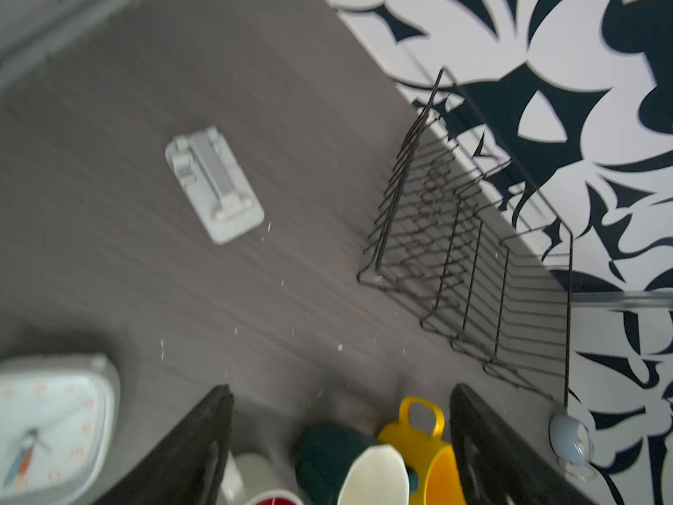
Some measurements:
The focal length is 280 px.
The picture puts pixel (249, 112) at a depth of 35.9 centimetres.
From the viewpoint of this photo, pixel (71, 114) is 26.2 centimetres away.
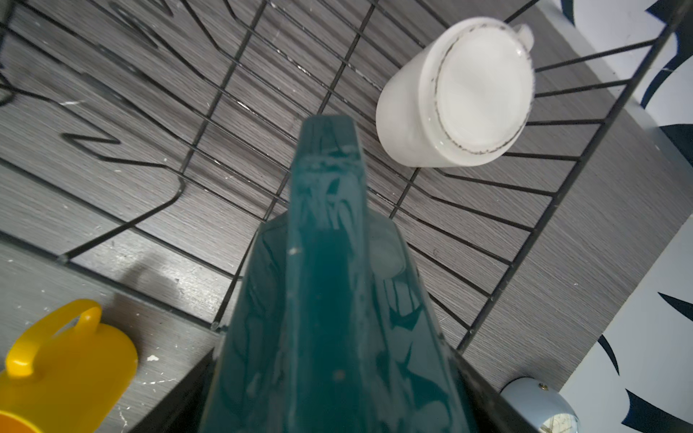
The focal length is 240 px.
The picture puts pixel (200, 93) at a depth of 21.6 centimetres.
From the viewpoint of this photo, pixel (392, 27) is 23.3 centimetres away.
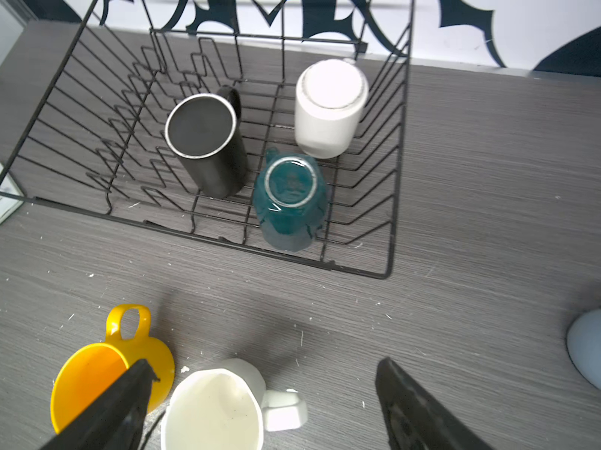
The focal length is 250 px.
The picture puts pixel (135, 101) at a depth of 42.8 centimetres.
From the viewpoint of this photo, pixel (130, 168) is 38.4 centimetres away.
